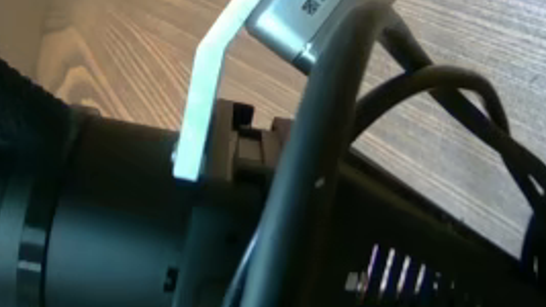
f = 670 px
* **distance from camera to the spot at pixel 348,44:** 83 mm.
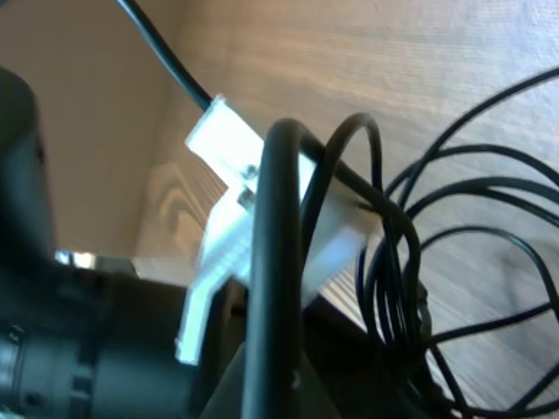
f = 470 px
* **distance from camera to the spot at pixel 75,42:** 720 mm.
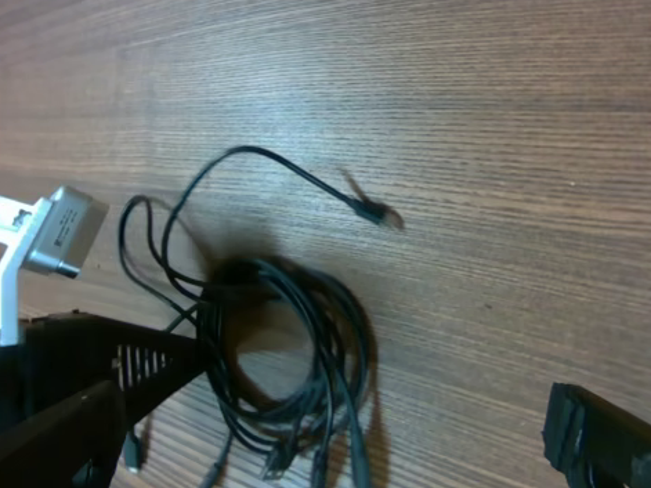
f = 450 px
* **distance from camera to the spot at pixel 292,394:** 265 mm.
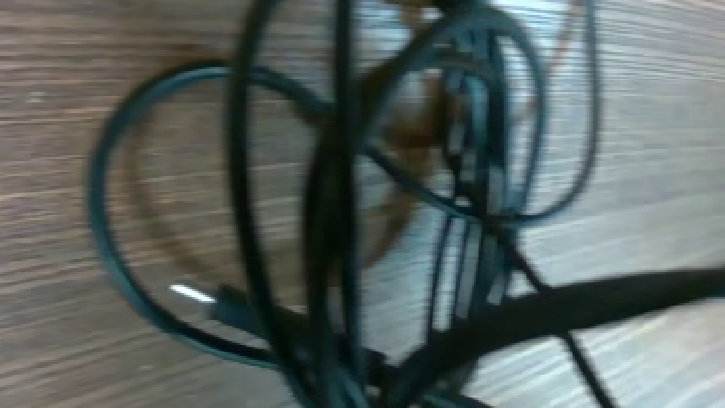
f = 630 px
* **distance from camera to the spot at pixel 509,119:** 174 mm.
